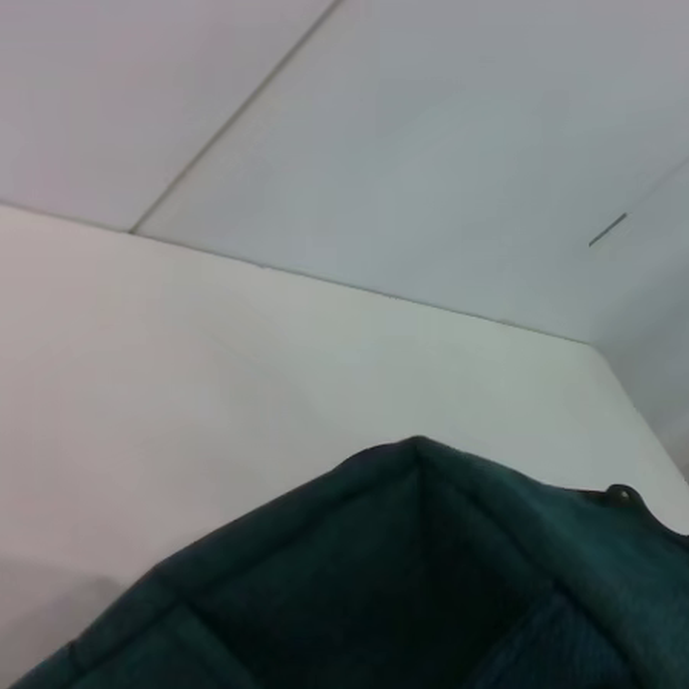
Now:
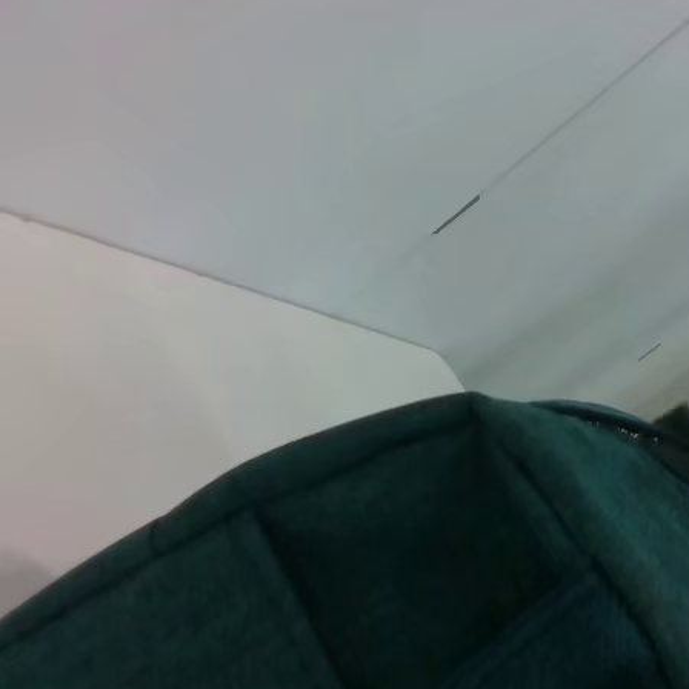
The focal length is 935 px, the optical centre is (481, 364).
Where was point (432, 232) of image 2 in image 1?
[584, 247]
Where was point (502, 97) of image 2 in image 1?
[642, 134]
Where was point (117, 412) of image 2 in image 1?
[334, 415]
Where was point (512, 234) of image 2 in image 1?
[658, 242]
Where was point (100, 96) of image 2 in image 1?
[319, 173]
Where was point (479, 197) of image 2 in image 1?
[625, 215]
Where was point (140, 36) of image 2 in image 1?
[349, 128]
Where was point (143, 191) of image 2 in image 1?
[348, 236]
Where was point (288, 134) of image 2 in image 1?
[460, 183]
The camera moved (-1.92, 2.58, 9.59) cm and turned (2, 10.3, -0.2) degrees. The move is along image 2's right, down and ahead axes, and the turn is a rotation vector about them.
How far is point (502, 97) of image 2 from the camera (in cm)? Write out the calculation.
In image 1: (642, 134)
Lens distortion: small
With the camera's turn undone = (642, 134) rotated by (-2, -10.3, 0.2) degrees = (472, 172)
Shift in y = 172 - 97 = 75 px
Pixels from centre = 172 - 364 = -192 px
Depth = (focal length · move down - pixels from centre · move ahead) / shift = (935 · 2.58 - (-192) · 9.59) / 75 = (2412.3 - (-1841.28)) / 75 = 4253.58 / 75 = 56.7 cm
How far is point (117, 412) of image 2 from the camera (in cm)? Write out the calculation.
In image 1: (334, 415)
Lens distortion: small
With the camera's turn undone = (334, 415) rotated by (-2, -10.3, 0.2) degrees = (154, 450)
Shift in y = 450 - 412 = 38 px
Pixels from centre = 450 - 364 = 86 px
Depth = (focal length · move down - pixels from centre · move ahead) / shift = (935 · 2.58 - 86 · 9.59) / 38 = (2412.3 - 824.74) / 38 = 1587.56 / 38 = 41.8 cm
